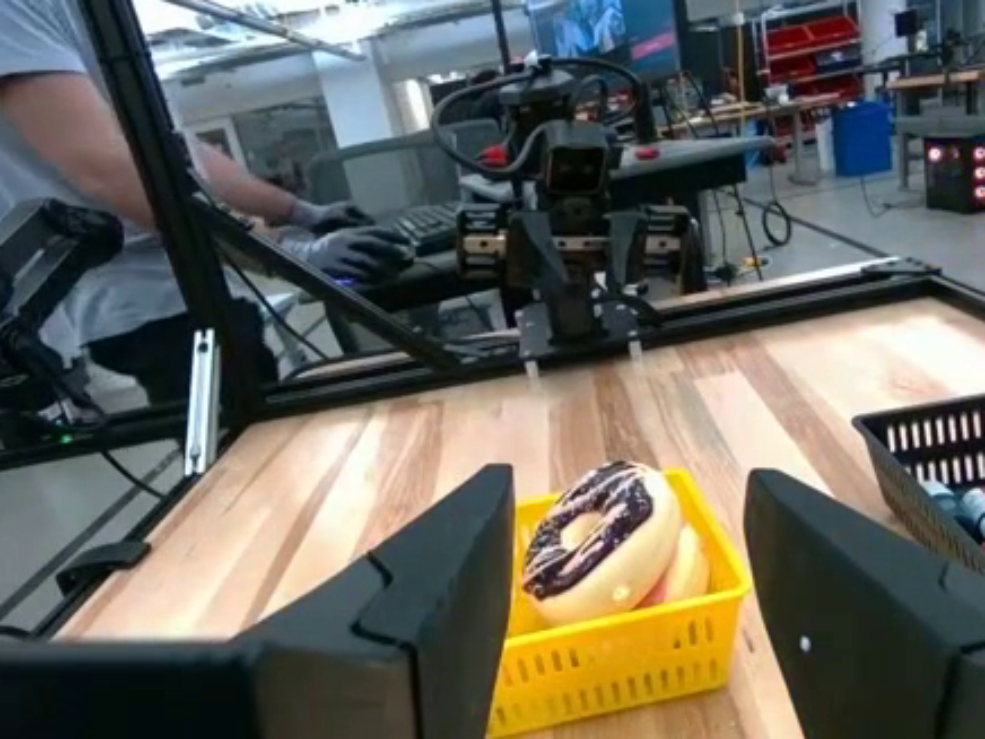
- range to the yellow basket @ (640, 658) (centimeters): 30.1
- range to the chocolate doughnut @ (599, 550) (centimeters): 30.5
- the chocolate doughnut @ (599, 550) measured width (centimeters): 7.6
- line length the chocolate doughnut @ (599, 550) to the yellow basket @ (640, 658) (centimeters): 4.7
